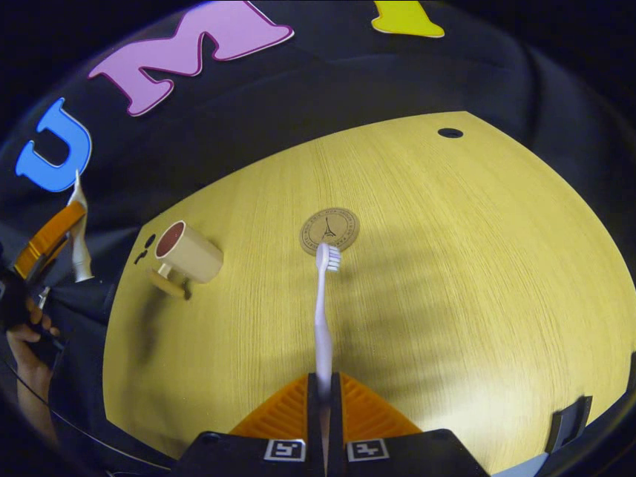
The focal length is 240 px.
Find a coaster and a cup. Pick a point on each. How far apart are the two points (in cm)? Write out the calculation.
Coaster: at (330, 230), depth ≈ 33.5 cm
Cup: at (189, 256), depth ≈ 32.3 cm
Offset across the image ≈ 21.5 cm
Depth offset = 33.5 - 32.3 = 1.2 cm
Total distance = sqrt(offset across the image^2 + depth offset^2) = sqrt(21.5^2 + 1.2^2) = 21.5 cm
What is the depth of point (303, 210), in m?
0.382
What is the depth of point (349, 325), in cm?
25.6
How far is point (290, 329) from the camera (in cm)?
27.8
